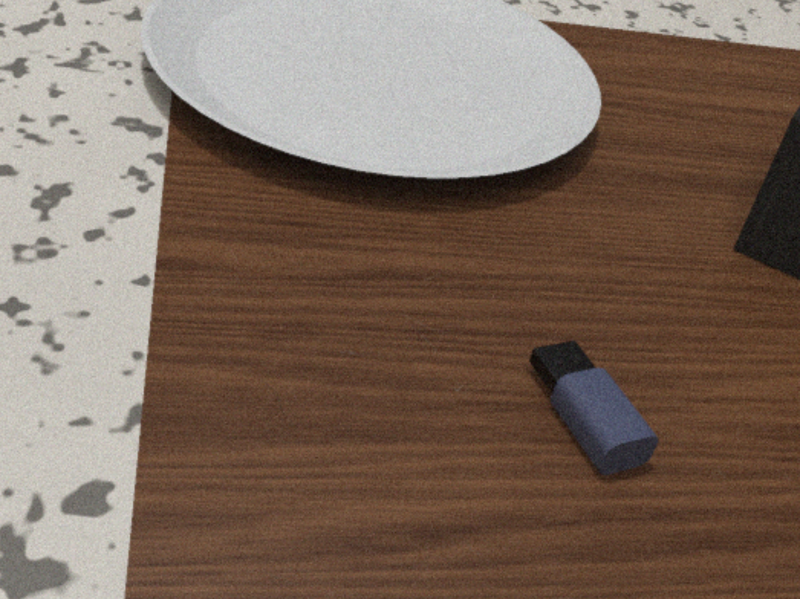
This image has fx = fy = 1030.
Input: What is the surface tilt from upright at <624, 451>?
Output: ~1°.
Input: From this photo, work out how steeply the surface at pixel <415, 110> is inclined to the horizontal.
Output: ~0°.
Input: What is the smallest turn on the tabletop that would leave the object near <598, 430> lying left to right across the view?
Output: ~66°.
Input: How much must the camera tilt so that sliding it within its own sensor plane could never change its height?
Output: ~51°.
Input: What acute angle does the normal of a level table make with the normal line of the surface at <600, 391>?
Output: ~0°.
